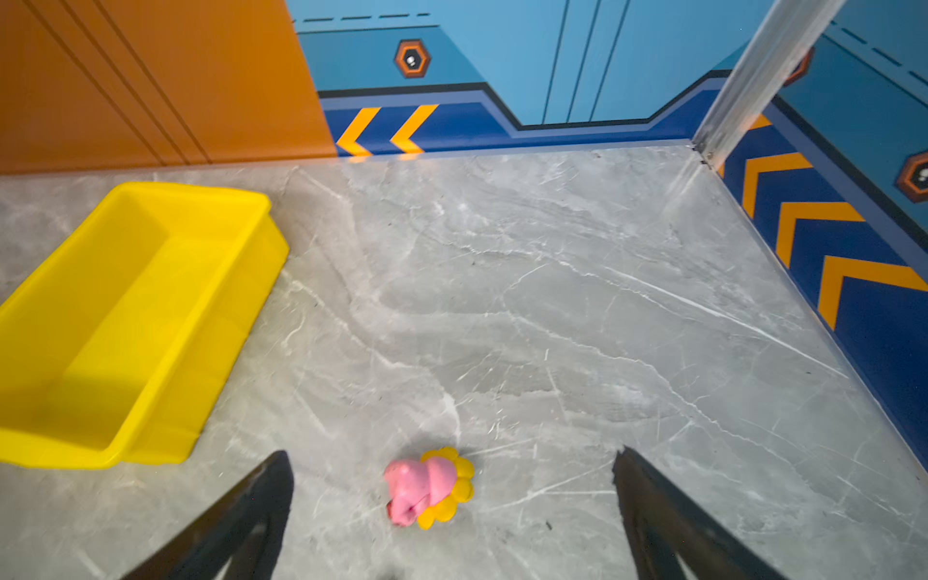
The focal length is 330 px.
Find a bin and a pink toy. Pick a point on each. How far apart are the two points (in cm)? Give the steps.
Bin: pixel (125, 311), depth ≈ 35.3 cm
Pink toy: pixel (426, 487), depth ≈ 23.5 cm
Offset in the image plane ≈ 35.3 cm
Depth offset = 35.3 − 23.5 = 11.8 cm
Straight-line distance = √(offset in the image plane² + depth offset²) = √(35.3² + 11.8²) = 37.2 cm
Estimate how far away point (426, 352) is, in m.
0.326
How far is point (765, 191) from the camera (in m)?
0.448
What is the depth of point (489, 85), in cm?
44.8
